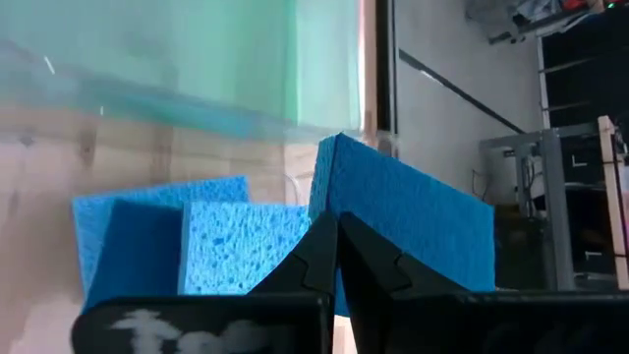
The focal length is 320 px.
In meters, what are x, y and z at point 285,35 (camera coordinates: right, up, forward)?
(-0.026, 0.134, 0.301)

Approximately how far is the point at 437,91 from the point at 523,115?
1.97 meters

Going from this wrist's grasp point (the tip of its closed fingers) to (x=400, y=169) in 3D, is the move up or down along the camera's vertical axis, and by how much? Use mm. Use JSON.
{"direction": "up", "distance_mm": 22}

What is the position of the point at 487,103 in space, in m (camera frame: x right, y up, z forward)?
(1.618, 0.686, 2.935)

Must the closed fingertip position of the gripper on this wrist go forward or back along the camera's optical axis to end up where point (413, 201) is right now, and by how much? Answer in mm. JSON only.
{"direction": "forward", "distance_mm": 24}

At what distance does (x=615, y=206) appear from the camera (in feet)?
6.78

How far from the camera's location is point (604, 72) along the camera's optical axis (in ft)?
10.66

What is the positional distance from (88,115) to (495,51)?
12.728 ft

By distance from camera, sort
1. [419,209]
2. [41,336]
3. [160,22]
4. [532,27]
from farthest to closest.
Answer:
[532,27]
[160,22]
[41,336]
[419,209]

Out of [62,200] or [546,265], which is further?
[546,265]

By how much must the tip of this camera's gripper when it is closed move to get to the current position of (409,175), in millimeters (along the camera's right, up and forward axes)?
(30, 19, 25)

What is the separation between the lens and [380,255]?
75mm

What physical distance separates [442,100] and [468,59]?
69.6 centimetres

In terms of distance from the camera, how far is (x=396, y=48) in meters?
0.41

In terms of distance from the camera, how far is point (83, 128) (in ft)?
0.62

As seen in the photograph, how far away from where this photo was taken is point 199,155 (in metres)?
0.23

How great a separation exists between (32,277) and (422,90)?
2.31 metres

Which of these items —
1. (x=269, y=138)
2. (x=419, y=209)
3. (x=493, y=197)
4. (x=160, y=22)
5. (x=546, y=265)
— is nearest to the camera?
(x=419, y=209)

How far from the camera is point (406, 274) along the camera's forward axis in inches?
2.59

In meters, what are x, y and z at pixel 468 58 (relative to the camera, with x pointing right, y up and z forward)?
(1.346, 1.036, 2.751)

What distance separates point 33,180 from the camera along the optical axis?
171 mm

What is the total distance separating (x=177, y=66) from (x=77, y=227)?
0.13 m

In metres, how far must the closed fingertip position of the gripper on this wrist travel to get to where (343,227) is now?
0.02

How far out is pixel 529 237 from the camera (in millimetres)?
2125

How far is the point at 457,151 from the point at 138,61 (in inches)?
100.44

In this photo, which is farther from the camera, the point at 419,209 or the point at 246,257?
the point at 246,257

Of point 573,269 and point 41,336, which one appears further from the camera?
point 573,269
